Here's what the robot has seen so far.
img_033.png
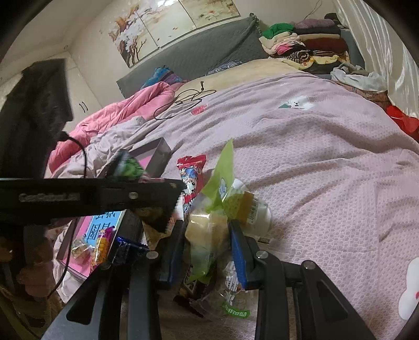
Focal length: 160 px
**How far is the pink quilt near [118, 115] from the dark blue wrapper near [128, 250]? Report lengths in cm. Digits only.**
97.1

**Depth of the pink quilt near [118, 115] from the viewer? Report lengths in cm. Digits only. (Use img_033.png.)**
83.3

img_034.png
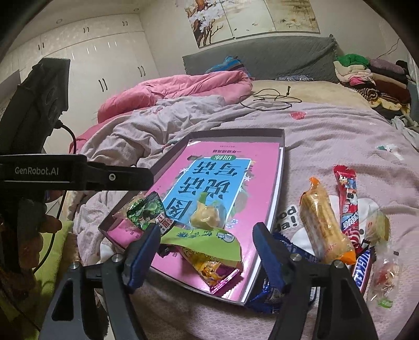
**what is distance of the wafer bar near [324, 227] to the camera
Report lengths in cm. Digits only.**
11.7

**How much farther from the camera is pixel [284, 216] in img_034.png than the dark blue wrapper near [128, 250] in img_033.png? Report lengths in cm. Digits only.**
2.6

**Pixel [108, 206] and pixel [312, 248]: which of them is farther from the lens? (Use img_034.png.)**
pixel [108, 206]

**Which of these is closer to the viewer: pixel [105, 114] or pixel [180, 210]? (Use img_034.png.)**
pixel [180, 210]

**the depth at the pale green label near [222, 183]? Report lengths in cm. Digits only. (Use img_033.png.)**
12.4

